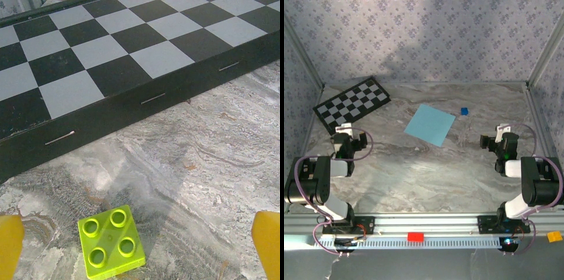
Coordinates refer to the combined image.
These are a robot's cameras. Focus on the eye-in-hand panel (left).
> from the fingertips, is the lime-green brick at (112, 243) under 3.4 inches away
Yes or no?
Yes
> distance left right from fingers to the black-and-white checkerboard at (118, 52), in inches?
0.6 to the left
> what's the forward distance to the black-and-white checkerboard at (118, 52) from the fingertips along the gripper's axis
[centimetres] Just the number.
14.5
